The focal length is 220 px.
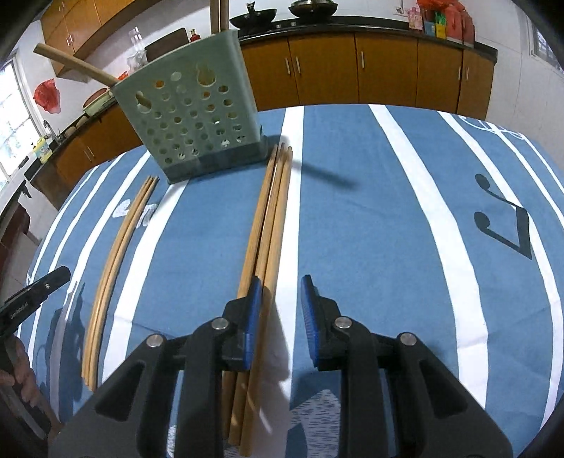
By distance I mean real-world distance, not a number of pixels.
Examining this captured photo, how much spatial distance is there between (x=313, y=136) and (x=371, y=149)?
7.1 centimetres

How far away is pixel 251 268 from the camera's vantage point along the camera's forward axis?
0.143 meters

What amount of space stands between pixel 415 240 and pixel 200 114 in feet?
0.697

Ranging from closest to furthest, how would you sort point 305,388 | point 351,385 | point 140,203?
point 351,385, point 305,388, point 140,203

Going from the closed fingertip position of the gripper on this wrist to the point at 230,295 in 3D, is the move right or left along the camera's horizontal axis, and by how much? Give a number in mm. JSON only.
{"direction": "left", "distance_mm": 35}

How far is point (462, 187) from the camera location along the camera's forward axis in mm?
154

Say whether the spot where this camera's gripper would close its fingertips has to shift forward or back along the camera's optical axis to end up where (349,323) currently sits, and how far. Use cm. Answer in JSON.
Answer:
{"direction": "back", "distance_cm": 5.3}

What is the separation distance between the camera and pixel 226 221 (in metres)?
0.179

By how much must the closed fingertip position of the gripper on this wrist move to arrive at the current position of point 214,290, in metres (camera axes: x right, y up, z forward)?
(-0.047, -0.005, 0.013)

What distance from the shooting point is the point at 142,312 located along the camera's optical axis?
138 mm

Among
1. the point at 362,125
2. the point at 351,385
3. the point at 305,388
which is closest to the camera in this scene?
the point at 351,385

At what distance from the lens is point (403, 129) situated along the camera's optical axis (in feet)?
0.742

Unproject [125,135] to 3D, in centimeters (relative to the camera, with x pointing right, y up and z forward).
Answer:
(-122.3, 74.1, 125.6)

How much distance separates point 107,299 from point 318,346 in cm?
19.6

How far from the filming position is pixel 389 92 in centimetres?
103.1

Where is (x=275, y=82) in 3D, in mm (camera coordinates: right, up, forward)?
(-30, 862, 1055)

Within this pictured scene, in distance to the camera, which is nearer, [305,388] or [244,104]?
[305,388]

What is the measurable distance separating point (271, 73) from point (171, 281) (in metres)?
1.272

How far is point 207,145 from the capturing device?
0.670ft

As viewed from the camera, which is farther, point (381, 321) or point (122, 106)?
point (122, 106)

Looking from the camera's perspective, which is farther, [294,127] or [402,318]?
[294,127]

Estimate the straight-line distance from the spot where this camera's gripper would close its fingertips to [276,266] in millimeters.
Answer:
19

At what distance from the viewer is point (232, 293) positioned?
5.44 inches

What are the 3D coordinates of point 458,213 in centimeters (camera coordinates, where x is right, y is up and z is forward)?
(15.1, 1.4, 13.9)

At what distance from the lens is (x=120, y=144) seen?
4.305 feet

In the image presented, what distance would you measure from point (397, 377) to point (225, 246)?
14.3cm

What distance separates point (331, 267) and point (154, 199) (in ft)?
0.702
